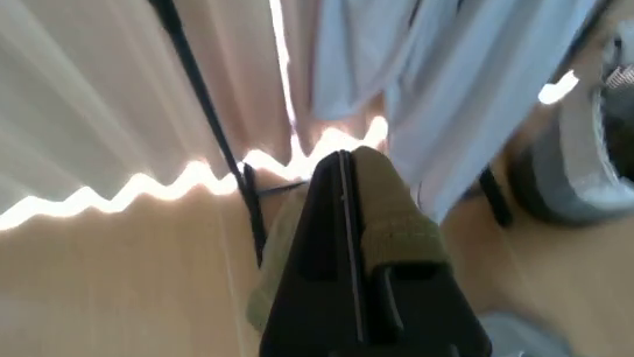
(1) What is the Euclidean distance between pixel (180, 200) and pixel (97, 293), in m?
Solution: 0.357 m
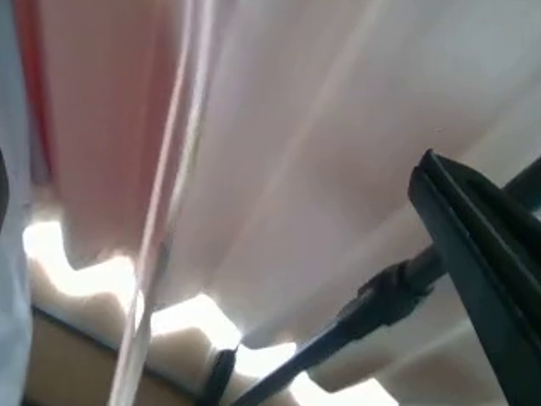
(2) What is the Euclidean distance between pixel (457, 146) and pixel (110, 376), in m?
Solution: 0.778 m
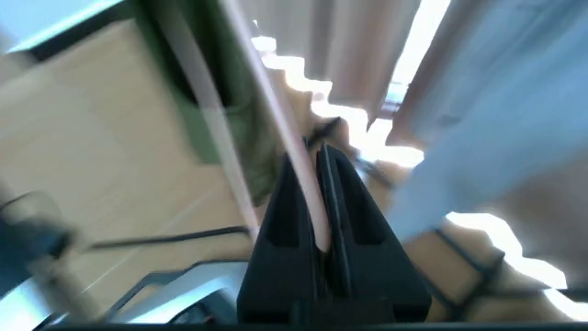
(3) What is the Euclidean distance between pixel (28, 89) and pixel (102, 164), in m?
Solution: 0.569 m
